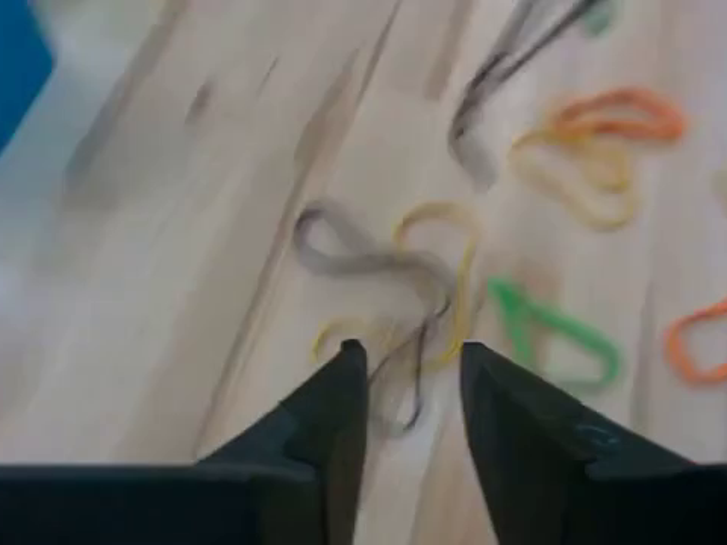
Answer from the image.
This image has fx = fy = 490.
the depth at point (439, 109)?
=> ~11in.
Please estimate how far point (79, 347) lies from point (571, 221).
=> ~10in.
Work out which of point (382, 133) and point (435, 507) is closer to the camera.
=> Point (435, 507).
I need to know: is point (79, 347) nearer the camera than point (571, 221) is? Write 1 for yes and 0 for no.
=> 1
Depth reading at point (132, 208)?
=> ~10in.
Is it more than 6.9in from the camera to point (265, 406)? Write 1 for yes and 0 for no.
=> 1
